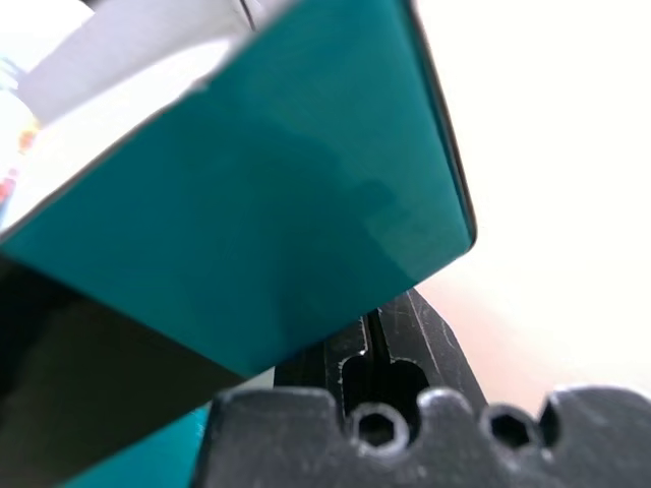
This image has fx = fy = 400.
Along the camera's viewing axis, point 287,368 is 7 cm out.
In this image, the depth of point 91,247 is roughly 5 cm.
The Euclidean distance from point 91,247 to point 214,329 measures 2 cm.
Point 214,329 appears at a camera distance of 6 cm.
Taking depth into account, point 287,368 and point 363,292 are 2 cm apart.
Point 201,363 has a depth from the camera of 7 cm.
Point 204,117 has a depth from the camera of 5 cm.
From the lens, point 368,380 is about 7 cm away.
